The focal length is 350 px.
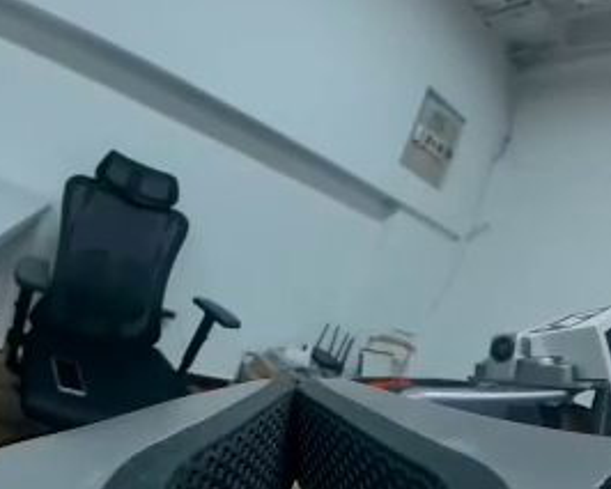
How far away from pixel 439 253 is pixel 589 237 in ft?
3.181

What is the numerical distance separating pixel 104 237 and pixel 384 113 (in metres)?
1.563

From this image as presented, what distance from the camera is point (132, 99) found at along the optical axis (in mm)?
1367

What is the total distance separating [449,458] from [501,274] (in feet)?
8.012

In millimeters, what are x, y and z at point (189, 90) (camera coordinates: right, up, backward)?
(-543, 721, -1475)

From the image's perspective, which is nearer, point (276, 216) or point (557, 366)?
point (557, 366)

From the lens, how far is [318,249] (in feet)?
6.592

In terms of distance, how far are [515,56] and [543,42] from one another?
0.252m

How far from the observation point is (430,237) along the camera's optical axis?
7.577 feet

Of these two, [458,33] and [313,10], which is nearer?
[313,10]

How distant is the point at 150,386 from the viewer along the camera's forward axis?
99.9cm

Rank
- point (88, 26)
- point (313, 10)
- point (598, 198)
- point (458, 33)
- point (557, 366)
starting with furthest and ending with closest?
point (458, 33) → point (598, 198) → point (313, 10) → point (88, 26) → point (557, 366)

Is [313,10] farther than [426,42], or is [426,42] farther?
[426,42]

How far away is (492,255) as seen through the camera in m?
2.242

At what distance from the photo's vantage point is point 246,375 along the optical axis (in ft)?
6.381

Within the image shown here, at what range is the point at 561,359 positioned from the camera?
0.185m

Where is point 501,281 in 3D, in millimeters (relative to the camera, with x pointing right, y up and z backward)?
(1287, -257, -2137)

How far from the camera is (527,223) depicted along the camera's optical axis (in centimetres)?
211.8

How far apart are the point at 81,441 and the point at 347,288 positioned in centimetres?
215.6

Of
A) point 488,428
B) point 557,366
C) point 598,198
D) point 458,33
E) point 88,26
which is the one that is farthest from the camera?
point 458,33

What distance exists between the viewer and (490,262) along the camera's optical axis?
2.241 metres

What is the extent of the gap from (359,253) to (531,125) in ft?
5.436

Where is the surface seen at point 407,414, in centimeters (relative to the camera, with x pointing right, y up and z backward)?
(2.9, -4.8, -9.2)
